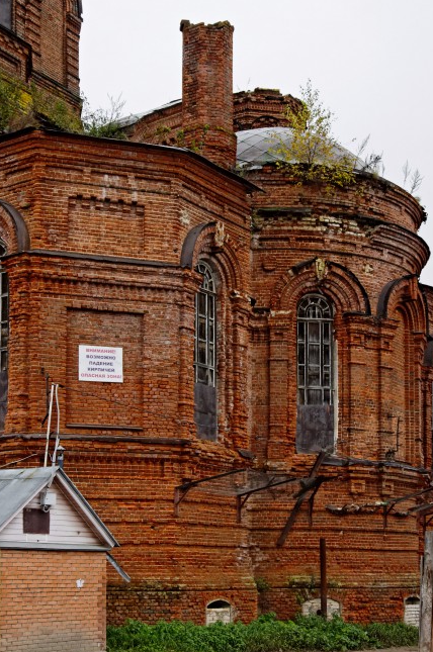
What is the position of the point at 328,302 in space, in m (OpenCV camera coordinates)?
(2.14, -0.45, 22.29)

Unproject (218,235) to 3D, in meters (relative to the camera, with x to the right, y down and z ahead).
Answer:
(0.03, -1.57, 20.01)

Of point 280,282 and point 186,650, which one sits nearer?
point 186,650

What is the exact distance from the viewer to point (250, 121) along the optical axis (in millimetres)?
28912

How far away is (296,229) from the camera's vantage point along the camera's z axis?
2197 cm

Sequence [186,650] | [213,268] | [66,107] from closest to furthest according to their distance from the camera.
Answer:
1. [186,650]
2. [213,268]
3. [66,107]

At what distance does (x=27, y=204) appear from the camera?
18.3 m

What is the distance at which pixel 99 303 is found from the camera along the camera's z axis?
59.8 ft

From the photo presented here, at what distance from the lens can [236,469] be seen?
19974 mm

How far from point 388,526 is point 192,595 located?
523 cm

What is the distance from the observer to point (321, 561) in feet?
67.6

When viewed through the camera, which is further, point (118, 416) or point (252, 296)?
point (252, 296)

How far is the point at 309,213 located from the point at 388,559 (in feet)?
21.8

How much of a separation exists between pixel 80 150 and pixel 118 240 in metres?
1.55

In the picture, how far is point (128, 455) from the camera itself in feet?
59.0

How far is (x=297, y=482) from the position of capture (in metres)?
21.2

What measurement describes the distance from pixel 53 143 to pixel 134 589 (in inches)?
276

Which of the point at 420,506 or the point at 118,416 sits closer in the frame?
the point at 118,416

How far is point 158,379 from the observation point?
18.5m

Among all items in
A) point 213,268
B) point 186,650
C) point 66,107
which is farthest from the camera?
point 66,107

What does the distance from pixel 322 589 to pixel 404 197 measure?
809cm

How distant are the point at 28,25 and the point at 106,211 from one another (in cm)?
776

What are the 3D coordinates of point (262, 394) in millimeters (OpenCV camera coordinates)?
(848, 1267, 21486)
